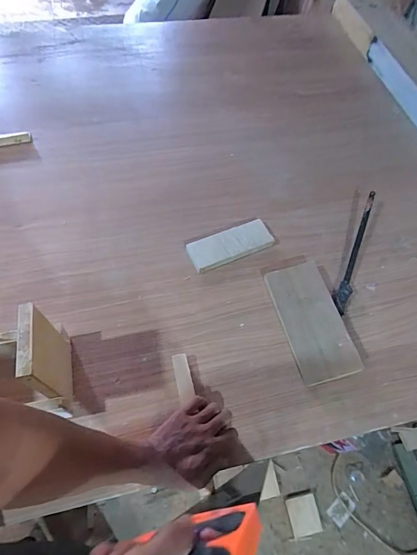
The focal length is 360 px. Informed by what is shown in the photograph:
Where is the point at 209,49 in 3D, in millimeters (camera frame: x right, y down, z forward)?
(2, -639, 1016)

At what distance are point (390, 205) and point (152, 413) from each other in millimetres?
635

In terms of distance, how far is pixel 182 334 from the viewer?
24.21 inches

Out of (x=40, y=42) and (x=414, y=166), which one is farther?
(x=40, y=42)

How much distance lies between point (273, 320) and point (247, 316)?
0.147 ft

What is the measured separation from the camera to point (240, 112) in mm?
900

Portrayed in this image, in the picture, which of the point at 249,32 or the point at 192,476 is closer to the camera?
the point at 192,476

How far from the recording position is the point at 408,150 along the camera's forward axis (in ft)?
2.754

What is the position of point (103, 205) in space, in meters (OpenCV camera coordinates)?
(-0.212, -0.145, 0.733)

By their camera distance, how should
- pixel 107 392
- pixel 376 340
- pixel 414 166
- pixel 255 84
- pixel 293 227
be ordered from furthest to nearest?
pixel 255 84
pixel 414 166
pixel 293 227
pixel 376 340
pixel 107 392

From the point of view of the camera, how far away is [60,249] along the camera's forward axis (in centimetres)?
68.4

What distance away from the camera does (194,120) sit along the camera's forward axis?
89.1 cm

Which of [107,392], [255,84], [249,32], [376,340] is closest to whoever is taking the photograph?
[107,392]

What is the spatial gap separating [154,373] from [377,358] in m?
0.372

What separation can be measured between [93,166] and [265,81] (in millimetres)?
502

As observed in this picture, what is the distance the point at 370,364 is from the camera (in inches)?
23.83

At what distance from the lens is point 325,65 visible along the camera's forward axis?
3.233 feet

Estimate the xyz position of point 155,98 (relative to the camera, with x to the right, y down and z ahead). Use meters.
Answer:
(-0.135, -0.459, 0.928)

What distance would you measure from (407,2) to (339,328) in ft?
4.333

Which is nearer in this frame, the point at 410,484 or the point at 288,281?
the point at 288,281

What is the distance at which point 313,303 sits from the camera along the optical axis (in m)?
0.623

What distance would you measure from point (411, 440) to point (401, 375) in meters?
0.796

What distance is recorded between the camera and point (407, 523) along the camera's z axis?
3.609 ft
